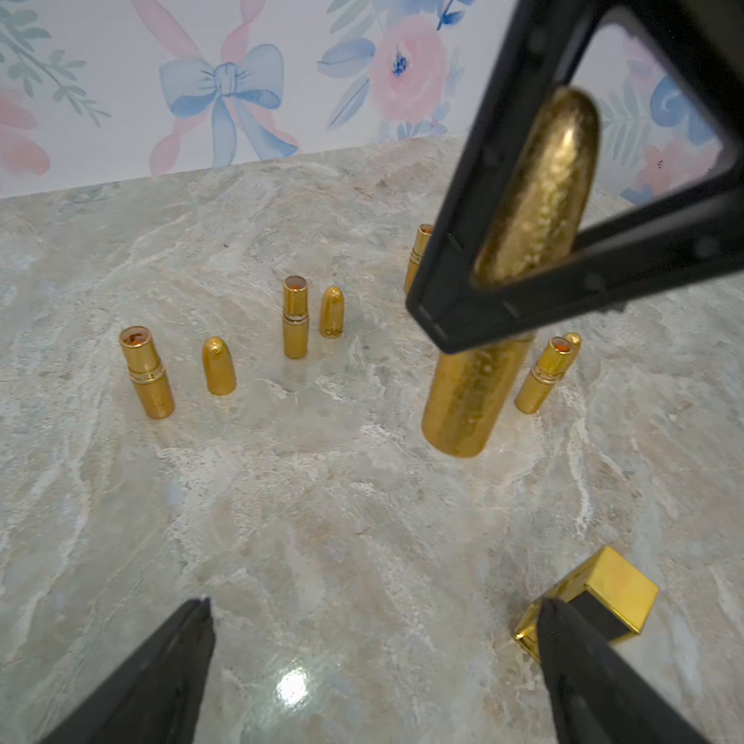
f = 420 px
- how much do i slide the jaws over and up or down so they're lined up on the hammered gold lipstick near [472, 398]
(Unit: cm)
= 2.2 to the right, 4.0 up
- By how much should the gripper move forward to bring its tips level with the hammered gold lipstick near [472, 398]? (Unit: cm) Just the number.
= 2.2
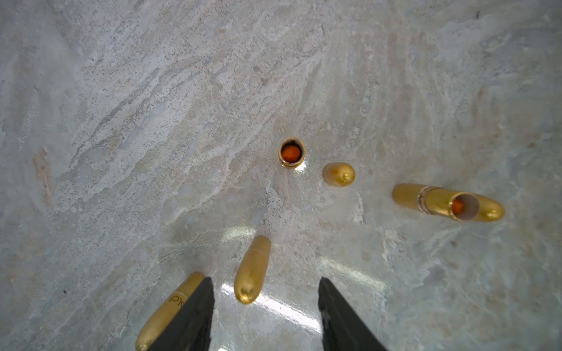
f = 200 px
- how much do i slide the jaws over and up or down so they're lined up on the loose gold cap near [338, 173]
(Unit: cm)
= 4.9 to the right, 2.5 up
- By how much should the gripper move forward to bring its tips level with the loose gold cap near [338, 173]? (Unit: cm) Just the number.
= 6.6
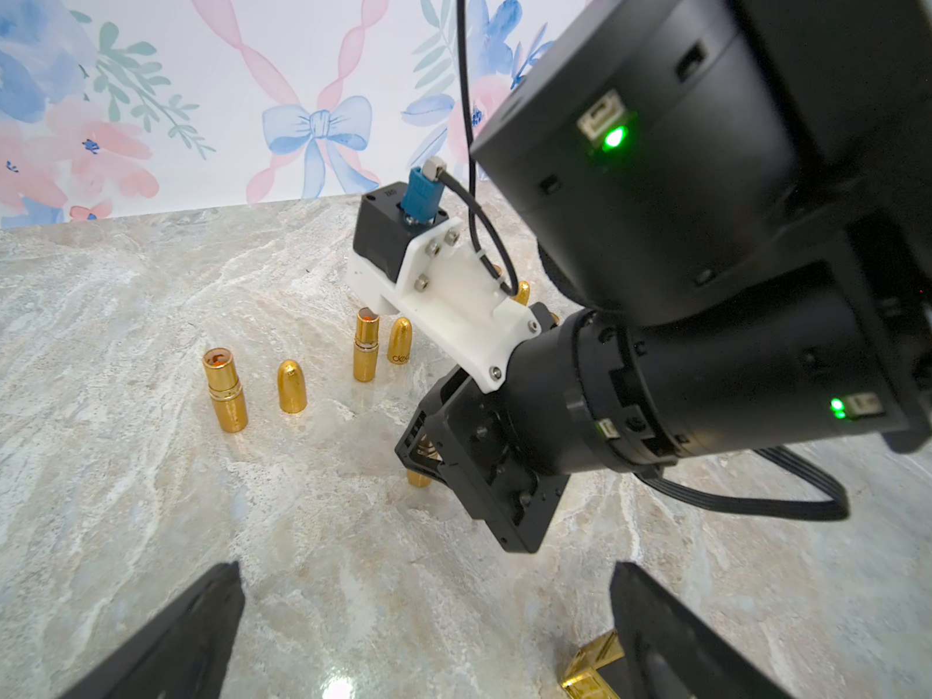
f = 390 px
- how much do i slide the jaws over and up or down so they're lined up on the square lipstick near [593, 666]
(Unit: cm)
= 7.7 to the right, 11.4 down
- By how much should the gripper move forward to bring its tips level with the square lipstick near [593, 666]? (Unit: cm) Just the number.
= 3.8
